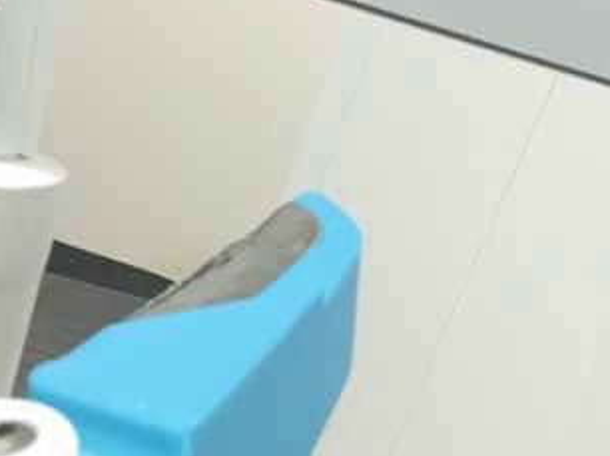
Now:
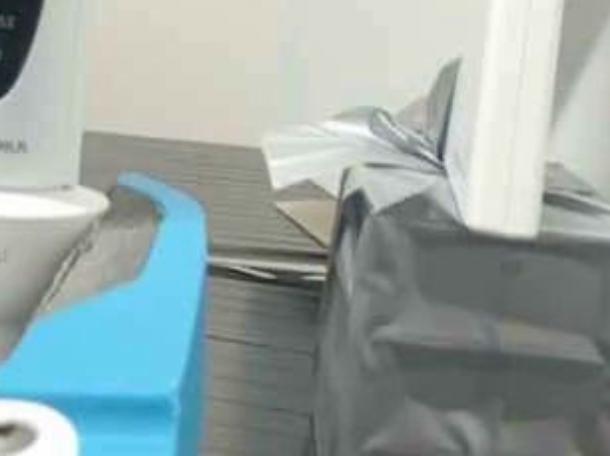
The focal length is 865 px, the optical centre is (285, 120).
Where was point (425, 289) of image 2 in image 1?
out of view
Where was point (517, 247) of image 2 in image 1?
out of view
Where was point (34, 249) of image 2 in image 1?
moved
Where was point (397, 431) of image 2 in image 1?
out of view
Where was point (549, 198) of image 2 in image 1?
out of view
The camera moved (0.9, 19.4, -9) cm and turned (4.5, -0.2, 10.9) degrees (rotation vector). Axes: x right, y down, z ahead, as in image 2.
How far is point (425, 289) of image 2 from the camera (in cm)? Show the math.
Same point in image 1: out of view, so can't triangulate
Estimated depth ≈ 26.2 cm
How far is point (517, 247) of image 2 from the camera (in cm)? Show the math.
Same point in image 1: out of view, so can't triangulate
Estimated depth ≈ 26.0 cm
